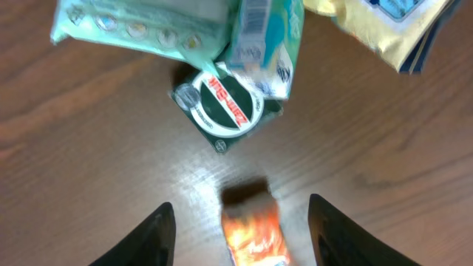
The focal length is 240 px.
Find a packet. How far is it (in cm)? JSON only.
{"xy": [267, 35], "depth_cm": 13.0}
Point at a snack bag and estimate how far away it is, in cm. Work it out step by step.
Pixel: (250, 219)
Edge pixels: (227, 241), (279, 228)
Size in the image = √((279 - 227)² + (241 - 228)²) = 54 px
Physical size ≈ 5.1 cm
Distance from the camera = focal length · physical size / size in the image = 240 · 5.1 / 54 = 22.7 cm
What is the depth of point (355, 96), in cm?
21.6
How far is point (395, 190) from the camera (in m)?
0.253
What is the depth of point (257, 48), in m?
0.129
